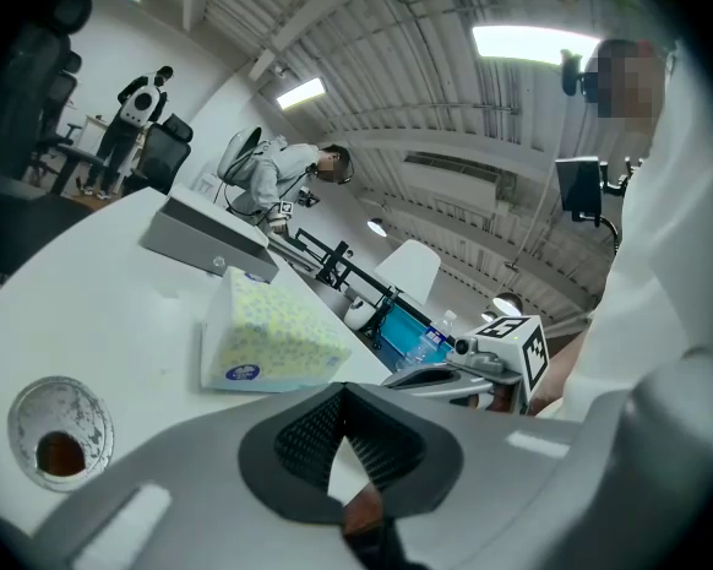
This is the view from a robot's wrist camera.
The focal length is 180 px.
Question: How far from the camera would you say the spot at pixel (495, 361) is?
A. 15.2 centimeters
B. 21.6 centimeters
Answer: A. 15.2 centimeters

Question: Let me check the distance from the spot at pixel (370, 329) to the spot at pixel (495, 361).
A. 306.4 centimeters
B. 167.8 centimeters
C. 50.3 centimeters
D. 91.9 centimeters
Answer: C. 50.3 centimeters

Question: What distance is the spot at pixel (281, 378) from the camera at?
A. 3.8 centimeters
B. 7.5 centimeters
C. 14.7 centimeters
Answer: C. 14.7 centimeters

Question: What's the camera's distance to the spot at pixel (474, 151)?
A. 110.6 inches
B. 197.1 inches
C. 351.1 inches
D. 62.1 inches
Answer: D. 62.1 inches

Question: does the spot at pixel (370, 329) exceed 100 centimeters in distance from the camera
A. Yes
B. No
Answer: B. No

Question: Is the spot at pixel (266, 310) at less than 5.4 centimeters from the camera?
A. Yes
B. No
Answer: B. No

